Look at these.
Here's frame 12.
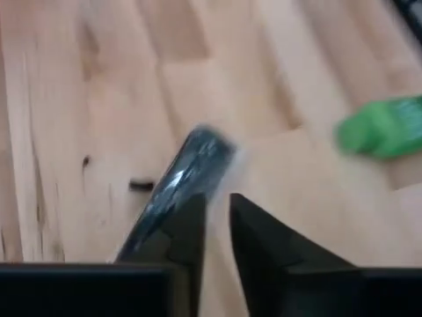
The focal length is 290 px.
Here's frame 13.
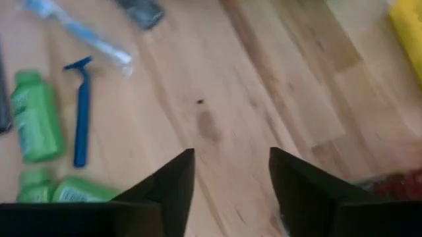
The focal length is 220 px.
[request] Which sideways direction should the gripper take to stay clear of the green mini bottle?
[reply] Right
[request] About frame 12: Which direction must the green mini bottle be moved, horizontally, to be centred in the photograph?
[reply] Left
